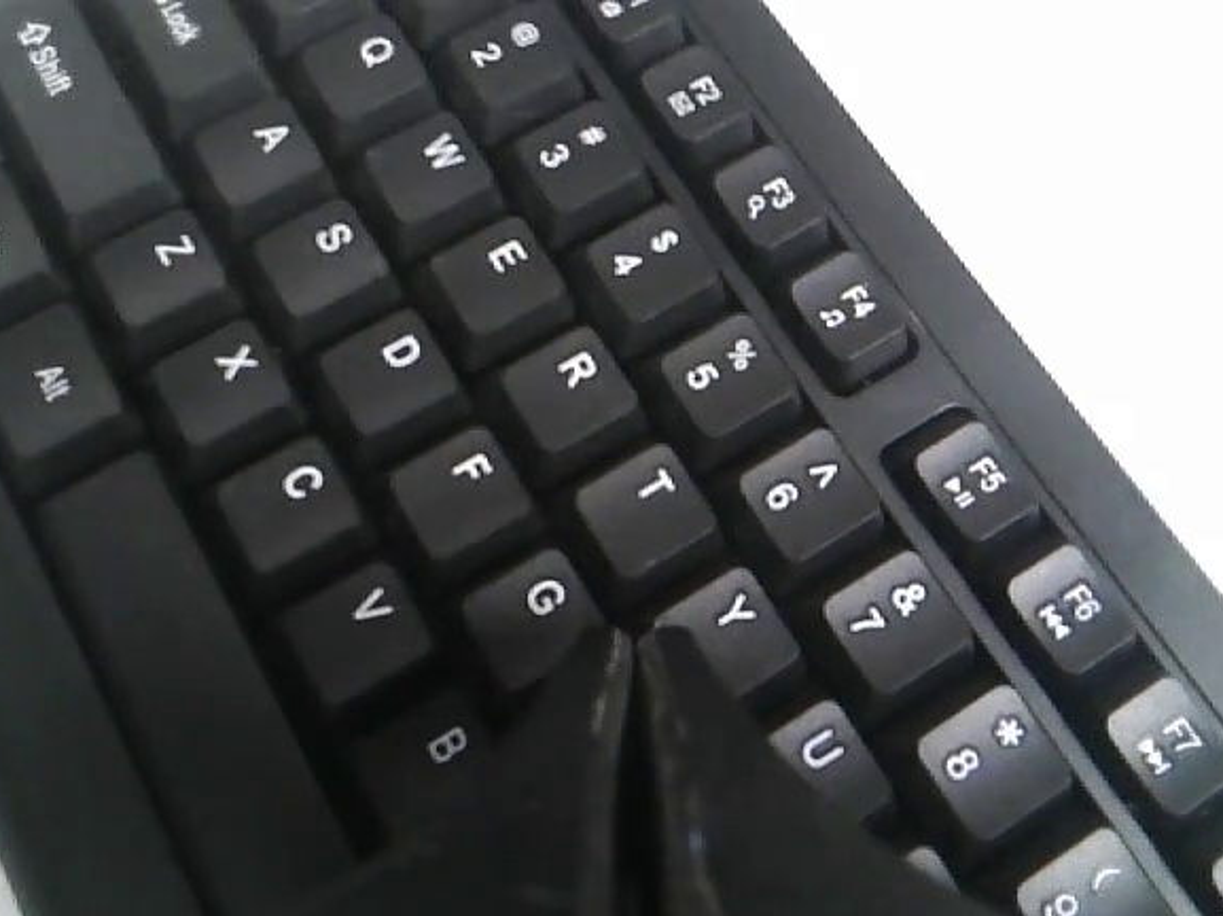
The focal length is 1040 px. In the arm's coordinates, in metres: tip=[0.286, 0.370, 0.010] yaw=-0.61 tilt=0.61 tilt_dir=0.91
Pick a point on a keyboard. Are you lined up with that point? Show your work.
Keyboard: pixel (412, 340)
Where the gripper would land if lowered vertically: (631, 758)
Offset right in the picture: about -0.029 m
Offset up in the picture: about 0.052 m
Picture right, in the arm's axes = (cos(yaw), sin(yaw)) = (cos(-0.61), sin(-0.61)) = (0.820, -0.573)
Picture up, in the arm's axes = (-sin(yaw), cos(yaw)) = (0.573, 0.820)
Move = offset right * picture right + offset up * picture up = -0.029 * (0.820, -0.573) + 0.052 * (0.573, 0.820) = (0.006, 0.059) m
Target = tip + move = (0.286, 0.370) + (0.006, 0.059) = (0.292, 0.429) m
Distance to move = sqrt(0.006^2 + 0.059^2) = 0.059 m
Lined up (within 0.02 m)? 0.059 >= 0.02, so no
